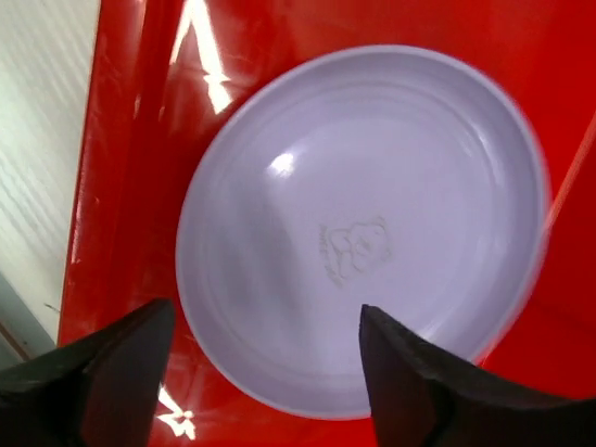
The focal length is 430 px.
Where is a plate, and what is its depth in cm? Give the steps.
Location: (378, 179)
Edge pixels: (186, 317), (533, 137)
Apparent span = sqrt((533 - 186)^2 + (317 - 137)^2) = 391 px
Actual span: about 19.2 cm
Depth = focal length * actual span / apparent span = 430 * 19.2 / 391 = 21.1 cm
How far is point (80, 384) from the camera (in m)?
0.084
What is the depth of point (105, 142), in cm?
13.0
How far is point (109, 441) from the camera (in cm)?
9.8
